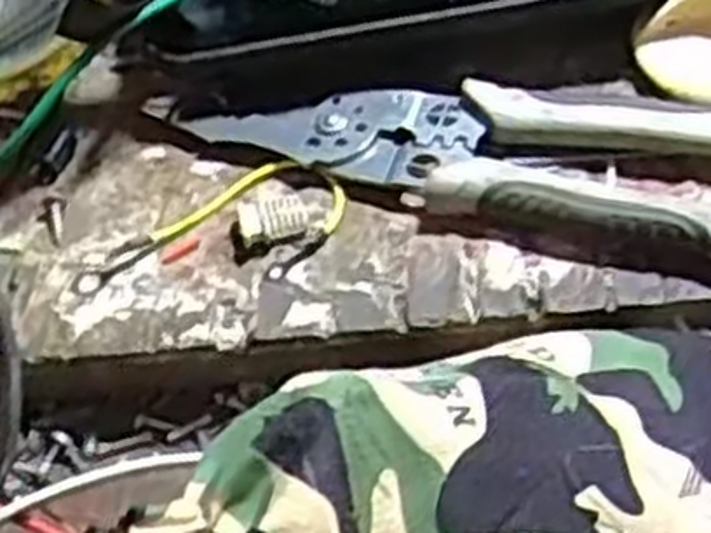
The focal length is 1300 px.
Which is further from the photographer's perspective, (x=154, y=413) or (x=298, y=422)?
(x=154, y=413)

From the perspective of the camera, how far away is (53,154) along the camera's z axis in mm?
457

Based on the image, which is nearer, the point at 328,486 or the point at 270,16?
the point at 328,486

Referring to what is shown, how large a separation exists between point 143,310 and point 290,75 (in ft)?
0.326

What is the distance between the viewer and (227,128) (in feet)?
1.485

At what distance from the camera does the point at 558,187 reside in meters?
0.404

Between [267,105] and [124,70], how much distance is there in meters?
0.063

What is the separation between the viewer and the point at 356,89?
455 millimetres

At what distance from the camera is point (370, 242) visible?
420 mm

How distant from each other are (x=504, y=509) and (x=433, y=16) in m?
0.200

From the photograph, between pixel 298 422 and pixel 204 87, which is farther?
pixel 204 87

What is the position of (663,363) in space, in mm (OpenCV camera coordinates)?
(84, 26, 349)

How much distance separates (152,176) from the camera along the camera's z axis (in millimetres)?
451

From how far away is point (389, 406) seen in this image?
11.95 inches

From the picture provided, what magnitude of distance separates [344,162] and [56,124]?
102 millimetres

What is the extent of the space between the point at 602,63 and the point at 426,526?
0.717 feet

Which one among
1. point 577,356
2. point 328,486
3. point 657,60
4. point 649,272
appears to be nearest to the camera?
point 328,486

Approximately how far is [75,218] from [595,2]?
0.189m

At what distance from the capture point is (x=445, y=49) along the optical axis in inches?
17.64

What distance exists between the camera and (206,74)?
45.2cm

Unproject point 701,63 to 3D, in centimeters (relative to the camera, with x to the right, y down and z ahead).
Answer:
(11.6, -6.8, 43.3)

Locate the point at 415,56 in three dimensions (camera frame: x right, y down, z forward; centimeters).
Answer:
(2.1, -7.2, 44.9)

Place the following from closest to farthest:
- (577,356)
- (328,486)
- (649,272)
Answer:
(328,486) < (577,356) < (649,272)
